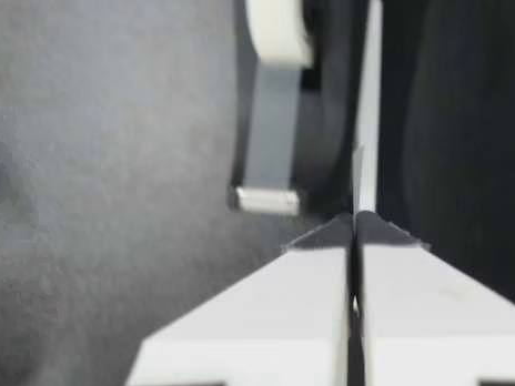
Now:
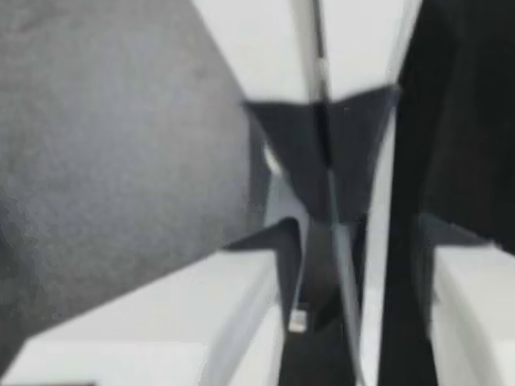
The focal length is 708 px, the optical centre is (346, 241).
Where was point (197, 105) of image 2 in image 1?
[185, 16]
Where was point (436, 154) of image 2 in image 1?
[426, 52]
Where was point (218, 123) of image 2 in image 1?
[207, 33]
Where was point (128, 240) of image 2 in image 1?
[118, 156]
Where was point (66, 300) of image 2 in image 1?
[56, 220]
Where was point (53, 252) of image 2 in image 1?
[43, 172]
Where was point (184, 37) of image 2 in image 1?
out of view
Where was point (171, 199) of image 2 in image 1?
[161, 112]
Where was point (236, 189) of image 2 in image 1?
[227, 98]
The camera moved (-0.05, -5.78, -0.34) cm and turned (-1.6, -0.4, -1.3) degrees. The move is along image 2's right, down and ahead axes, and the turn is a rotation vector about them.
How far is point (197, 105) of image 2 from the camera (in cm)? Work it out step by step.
Match in image 1: (185, 16)
Lens distortion: small
Corrected for the turn = (185, 16) rotated by (1.6, 0.4, 1.3) degrees = (194, -9)
Shift in y = -9 − 105 = -114 px
Pixels from centre = -9 − 241 = -250 px
Depth = (focal length × move down − pixels from centre × move ahead) / shift = (708 × (-5.78) − (-250) × (-0.34)) / (-114) = (-4092.24 − 85) / (-114) = -4177.24 / (-114) = 36.6 cm
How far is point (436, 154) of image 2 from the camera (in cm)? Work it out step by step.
Match in image 1: (426, 52)
Lens distortion: small
Corrected for the turn = (426, 52) rotated by (1.6, 0.4, 1.3) degrees = (436, 32)
Shift in y = 32 − 154 = -122 px
Pixels from centre = 32 − 241 = -209 px
Depth = (focal length × move down − pixels from centre × move ahead) / shift = (708 × (-5.78) − (-209) × (-0.34)) / (-122) = (-4092.24 − 71.06) / (-122) = -4163.3 / (-122) = 34.1 cm
